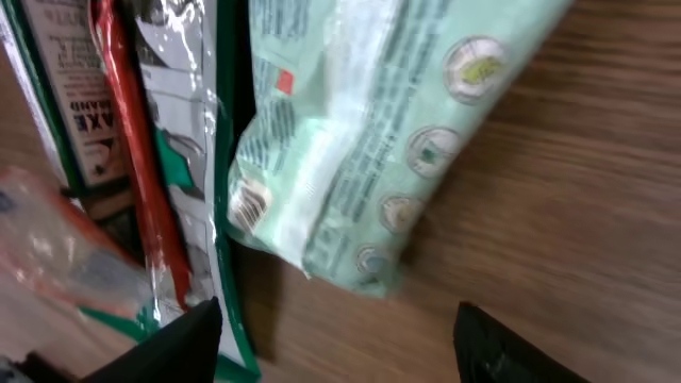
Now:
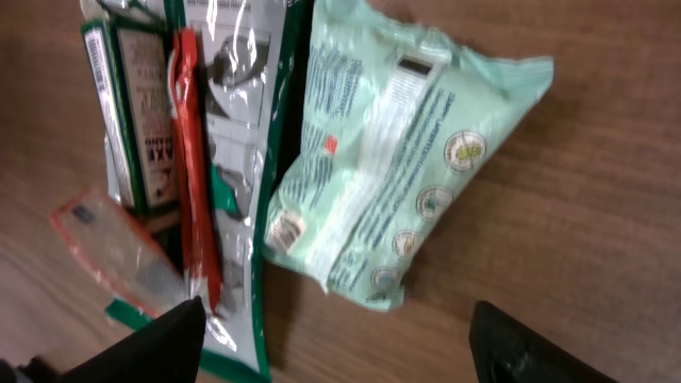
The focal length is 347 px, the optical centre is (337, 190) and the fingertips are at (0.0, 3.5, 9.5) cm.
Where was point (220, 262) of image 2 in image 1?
[185, 247]
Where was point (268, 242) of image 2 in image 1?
[232, 219]
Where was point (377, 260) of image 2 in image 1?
[361, 235]
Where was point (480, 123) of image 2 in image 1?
[496, 23]
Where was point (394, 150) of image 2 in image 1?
[370, 78]
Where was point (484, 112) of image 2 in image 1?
[501, 5]
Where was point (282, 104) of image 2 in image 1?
[228, 38]
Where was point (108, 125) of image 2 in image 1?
[21, 87]
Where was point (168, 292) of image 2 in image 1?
[126, 287]
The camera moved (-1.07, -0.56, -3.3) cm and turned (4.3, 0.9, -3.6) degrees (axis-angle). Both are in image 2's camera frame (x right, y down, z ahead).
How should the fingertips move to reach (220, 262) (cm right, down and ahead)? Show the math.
Match in image 1: (185, 247)
Lens distortion: small
Without the rotation = (185, 247) rotated by (-4.3, -0.9, 3.6) degrees = (172, 265)
Shift in x = 172 − 220 = -48 px
Pixels from centre = 172 − 337 = -165 px
Depth = (focal length × move right − pixels from centre × move ahead) ÷ shift = (347 × (-1.07) − (-165) × (-3.3)) ÷ (-48) = (-371.29 − 544.5) ÷ (-48) = -915.79 ÷ (-48) = 19.1 cm
Right of the camera = (x − centre x) × depth ÷ focal length = (220 − 337) × 19.1 ÷ 347 = -6.4 cm
Down from the camera = (y − centre y) × depth ÷ focal length = (262 − 190) × 19.1 ÷ 347 = 4.0 cm
From the fingertips = (right, down, depth) − fingertips = (-6.4, 4.0, 19.1) − (0.0, 3.5, 9.5) = (-6.4, 0.5, 9.6) cm
Would the fingertips close on that exact spot? no
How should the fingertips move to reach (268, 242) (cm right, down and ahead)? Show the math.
Match in image 1: (232, 219)
Lens distortion: small
Without the rotation = (232, 219) rotated by (-4.3, -0.9, 3.6) degrees = (223, 239)
Shift in x = 223 − 268 = -45 px
Pixels from centre = 223 − 337 = -114 px
Depth = (focal length × move right − pixels from centre × move ahead) ÷ shift = (347 × (-1.07) − (-114) × (-3.3)) ÷ (-45) = (-371.29 − 376.2) ÷ (-45) = -747.49 ÷ (-45) = 16.6 cm
Right of the camera = (x − centre x) × depth ÷ focal length = (268 − 337) × 16.6 ÷ 347 = -3.3 cm
Down from the camera = (y − centre y) × depth ÷ focal length = (242 − 190) × 16.6 ÷ 347 = 2.5 cm
From the fingertips = (right, down, depth) − fingertips = (-3.3, 2.5, 16.6) − (0.0, 3.5, 9.5) = (-3.3, -1.0, 7.1) cm
Would the fingertips close on that exact spot? no
